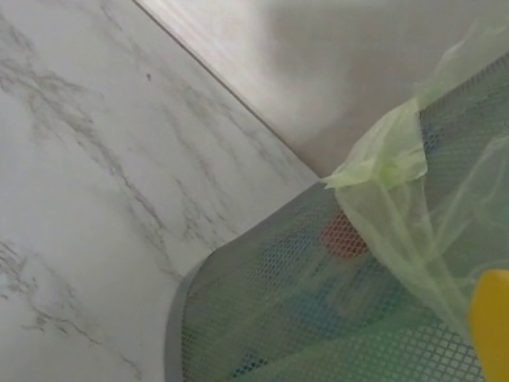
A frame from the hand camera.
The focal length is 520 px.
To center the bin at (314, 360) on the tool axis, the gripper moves 1.9 inches right and 5.7 inches down.
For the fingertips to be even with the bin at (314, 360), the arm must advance 3.7 inches.
